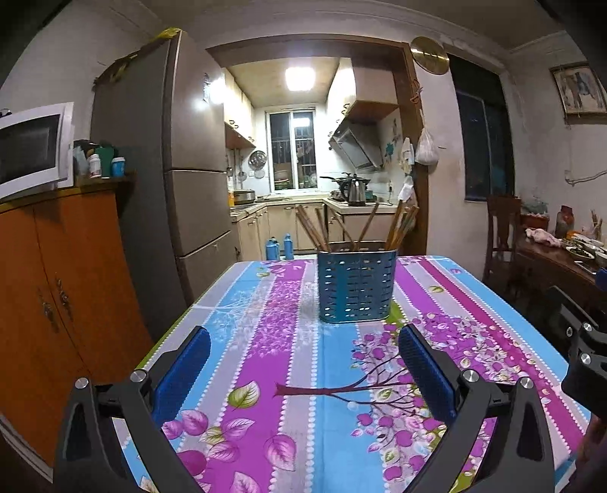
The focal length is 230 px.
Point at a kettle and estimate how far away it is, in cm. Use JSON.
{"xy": [353, 189], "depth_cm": 184.6}
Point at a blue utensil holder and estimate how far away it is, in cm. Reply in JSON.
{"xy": [355, 281], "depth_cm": 40.9}
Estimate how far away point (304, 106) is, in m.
3.138
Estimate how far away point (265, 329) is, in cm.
43.2
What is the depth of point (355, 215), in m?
1.747
